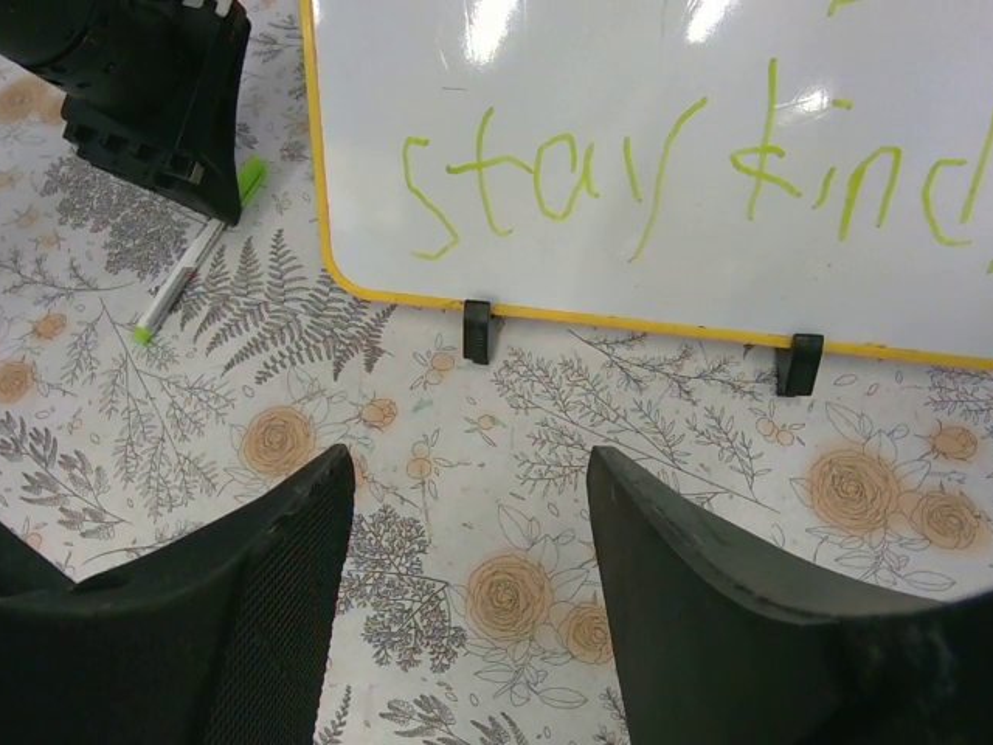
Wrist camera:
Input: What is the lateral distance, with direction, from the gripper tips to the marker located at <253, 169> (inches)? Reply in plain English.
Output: Measured sideways from the fingers, the position of the marker located at <253, 169> is 5.7 inches to the left.
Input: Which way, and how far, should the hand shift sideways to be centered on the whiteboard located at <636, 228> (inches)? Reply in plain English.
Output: With respect to the gripper tips, the lateral displacement of the whiteboard located at <636, 228> is 2.9 inches to the right.
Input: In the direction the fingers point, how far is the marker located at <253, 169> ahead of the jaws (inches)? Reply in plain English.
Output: The forward distance from the fingertips along the gripper's pointing direction to the marker located at <253, 169> is 11.8 inches.
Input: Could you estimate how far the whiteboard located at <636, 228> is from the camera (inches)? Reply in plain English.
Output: Relative to the camera, the whiteboard located at <636, 228> sits at a depth of 12.2 inches.
